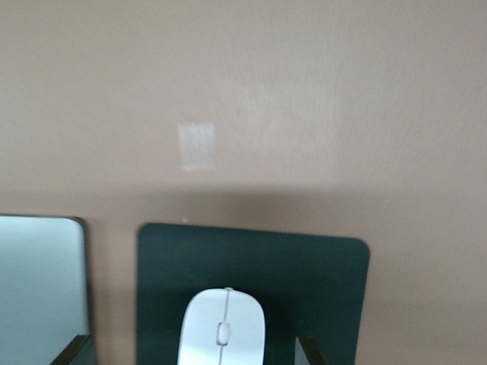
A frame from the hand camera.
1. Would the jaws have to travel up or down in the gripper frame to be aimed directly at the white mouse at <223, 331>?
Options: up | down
down
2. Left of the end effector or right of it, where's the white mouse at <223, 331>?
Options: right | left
right
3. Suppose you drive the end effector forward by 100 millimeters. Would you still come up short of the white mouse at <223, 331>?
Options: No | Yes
No
